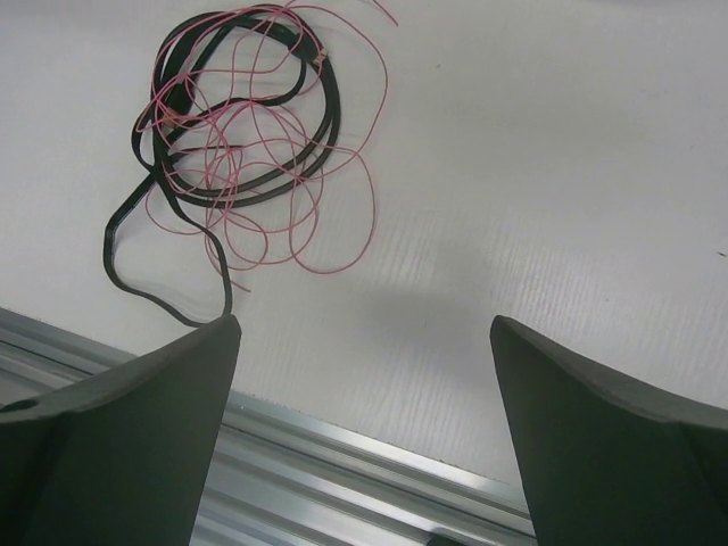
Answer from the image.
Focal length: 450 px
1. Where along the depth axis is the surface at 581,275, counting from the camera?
From the viewpoint of this photo, the surface at 581,275 is 0.282 m away.
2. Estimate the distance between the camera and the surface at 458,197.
From where the picture was taken, the surface at 458,197 is about 0.296 m away.
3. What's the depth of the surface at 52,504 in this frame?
In this image, the depth of the surface at 52,504 is roughly 0.065 m.
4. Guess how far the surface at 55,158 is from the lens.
From the look of it, the surface at 55,158 is 0.355 m from the camera.
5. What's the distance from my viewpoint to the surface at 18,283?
The depth of the surface at 18,283 is 0.366 m.
